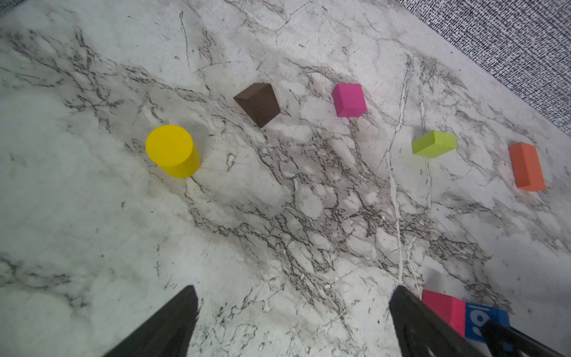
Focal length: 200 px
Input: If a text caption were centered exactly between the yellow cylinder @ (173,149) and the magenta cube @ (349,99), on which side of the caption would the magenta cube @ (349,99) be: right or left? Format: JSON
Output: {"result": "right"}
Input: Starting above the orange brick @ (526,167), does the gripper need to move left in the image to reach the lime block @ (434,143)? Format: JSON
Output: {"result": "yes"}
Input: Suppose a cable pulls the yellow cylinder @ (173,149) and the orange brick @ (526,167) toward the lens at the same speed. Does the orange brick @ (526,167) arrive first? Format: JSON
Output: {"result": "no"}
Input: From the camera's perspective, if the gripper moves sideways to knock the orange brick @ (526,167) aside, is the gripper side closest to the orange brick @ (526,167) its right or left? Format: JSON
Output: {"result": "right"}
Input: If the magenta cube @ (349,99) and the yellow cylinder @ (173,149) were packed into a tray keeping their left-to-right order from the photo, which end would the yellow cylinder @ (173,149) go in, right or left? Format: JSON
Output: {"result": "left"}
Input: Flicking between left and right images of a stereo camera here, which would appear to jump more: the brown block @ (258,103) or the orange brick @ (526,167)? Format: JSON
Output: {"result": "the brown block"}
